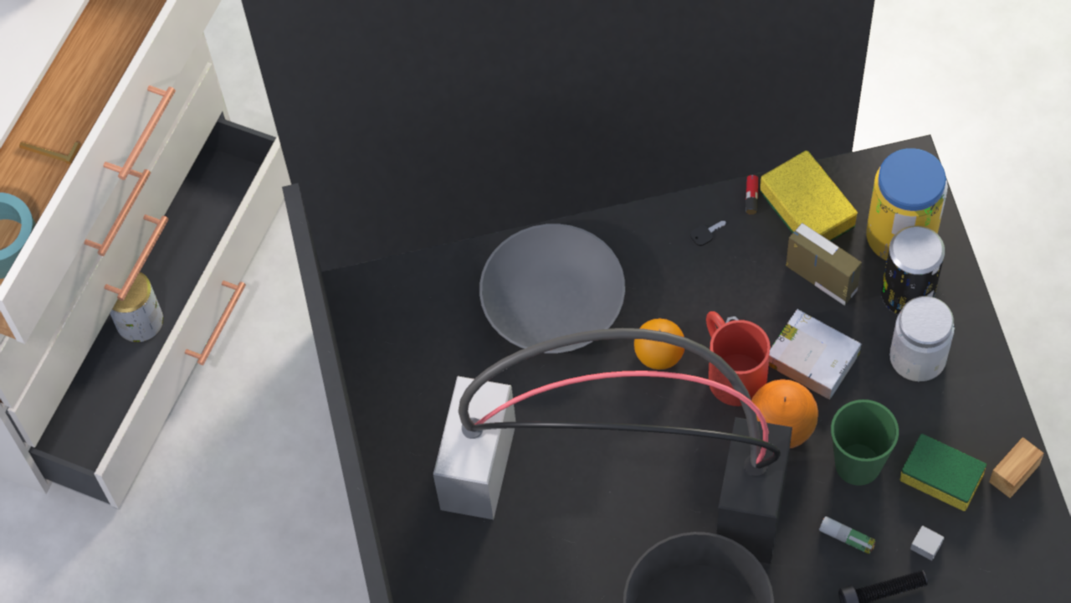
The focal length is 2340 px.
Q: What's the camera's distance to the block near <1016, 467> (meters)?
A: Roughly 2.77 metres.
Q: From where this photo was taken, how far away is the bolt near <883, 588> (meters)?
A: I'd estimate 2.72 metres.
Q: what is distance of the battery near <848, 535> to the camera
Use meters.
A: Somewhere near 2.76 metres.
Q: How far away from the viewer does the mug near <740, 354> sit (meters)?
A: Roughly 2.88 metres.
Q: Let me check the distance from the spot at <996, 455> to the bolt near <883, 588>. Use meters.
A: About 0.23 metres.
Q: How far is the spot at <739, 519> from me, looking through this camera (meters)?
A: I'd estimate 2.66 metres.
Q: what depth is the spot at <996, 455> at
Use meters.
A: Roughly 2.81 metres from the viewpoint.
